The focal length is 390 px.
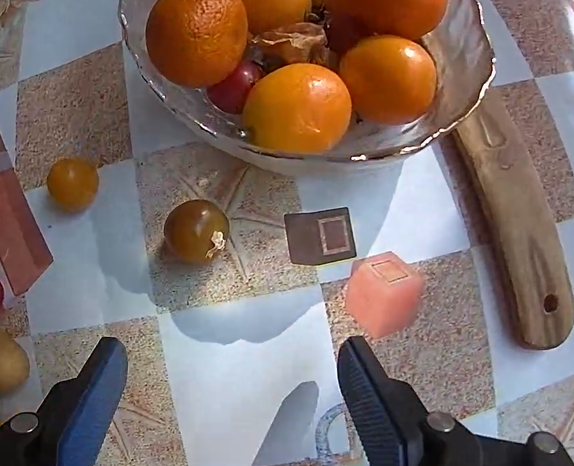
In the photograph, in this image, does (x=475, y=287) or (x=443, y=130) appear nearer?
(x=443, y=130)

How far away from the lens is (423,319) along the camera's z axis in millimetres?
141

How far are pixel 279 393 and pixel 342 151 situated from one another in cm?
8.9

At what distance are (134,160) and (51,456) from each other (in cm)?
12.3

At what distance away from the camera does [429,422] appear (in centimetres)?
7.5

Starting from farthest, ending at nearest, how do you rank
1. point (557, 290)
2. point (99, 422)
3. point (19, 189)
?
point (19, 189)
point (557, 290)
point (99, 422)

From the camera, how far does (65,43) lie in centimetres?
16.6

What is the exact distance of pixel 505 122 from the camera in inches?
5.65

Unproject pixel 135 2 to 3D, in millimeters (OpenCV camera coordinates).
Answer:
(-49, -80, 111)

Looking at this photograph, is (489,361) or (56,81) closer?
(489,361)

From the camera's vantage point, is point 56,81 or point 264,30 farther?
point 56,81

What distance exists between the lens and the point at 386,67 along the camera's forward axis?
0.121 m

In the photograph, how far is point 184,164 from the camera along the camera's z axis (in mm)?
153

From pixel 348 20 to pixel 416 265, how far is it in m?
0.098

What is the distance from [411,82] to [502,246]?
70mm

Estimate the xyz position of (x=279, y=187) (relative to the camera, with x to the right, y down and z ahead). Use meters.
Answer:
(-0.003, -0.017, 0.151)

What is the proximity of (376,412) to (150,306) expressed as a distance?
9.6 centimetres

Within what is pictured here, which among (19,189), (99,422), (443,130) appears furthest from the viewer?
(19,189)

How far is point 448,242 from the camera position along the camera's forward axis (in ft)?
0.479

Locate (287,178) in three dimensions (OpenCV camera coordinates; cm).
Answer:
(0.0, -2.1, 15.1)

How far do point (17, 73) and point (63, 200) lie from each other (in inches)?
3.78

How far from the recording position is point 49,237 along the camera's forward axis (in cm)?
14.9

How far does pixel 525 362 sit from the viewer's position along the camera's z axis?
0.445 ft
